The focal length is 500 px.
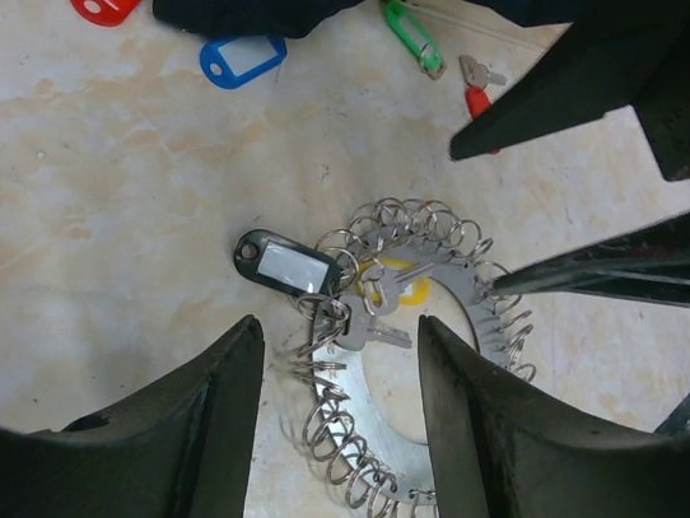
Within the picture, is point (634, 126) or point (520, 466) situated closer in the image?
point (520, 466)

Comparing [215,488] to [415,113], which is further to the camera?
[415,113]

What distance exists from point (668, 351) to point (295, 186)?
40.0cm

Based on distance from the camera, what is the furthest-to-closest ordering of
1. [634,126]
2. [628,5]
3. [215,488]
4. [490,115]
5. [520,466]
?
[634,126]
[490,115]
[628,5]
[215,488]
[520,466]

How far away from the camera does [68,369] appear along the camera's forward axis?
15.8 centimetres

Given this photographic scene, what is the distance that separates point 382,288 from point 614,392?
236 mm

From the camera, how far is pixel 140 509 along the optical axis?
2.34 inches

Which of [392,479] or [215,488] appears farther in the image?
[392,479]

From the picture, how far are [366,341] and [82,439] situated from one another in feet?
0.594

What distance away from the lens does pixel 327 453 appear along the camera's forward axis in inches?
8.24

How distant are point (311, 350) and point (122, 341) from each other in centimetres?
7.8

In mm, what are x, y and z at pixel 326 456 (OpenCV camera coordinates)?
(-8, 83, 207)

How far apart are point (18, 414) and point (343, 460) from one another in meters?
0.124

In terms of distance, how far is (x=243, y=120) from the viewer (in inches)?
8.76

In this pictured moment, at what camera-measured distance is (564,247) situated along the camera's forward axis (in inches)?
14.69

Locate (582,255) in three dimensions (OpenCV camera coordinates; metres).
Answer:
(0.079, -0.001, 0.166)

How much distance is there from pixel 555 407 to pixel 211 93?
0.189 meters

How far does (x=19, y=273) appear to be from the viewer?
15.6cm

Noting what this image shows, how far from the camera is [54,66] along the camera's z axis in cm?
17.7

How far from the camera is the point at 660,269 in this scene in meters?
0.164

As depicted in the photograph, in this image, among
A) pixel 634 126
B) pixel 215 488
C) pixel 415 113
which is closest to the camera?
pixel 215 488

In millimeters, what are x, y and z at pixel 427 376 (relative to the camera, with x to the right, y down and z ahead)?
(22, 31, 131)

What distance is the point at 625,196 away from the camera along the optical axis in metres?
0.466
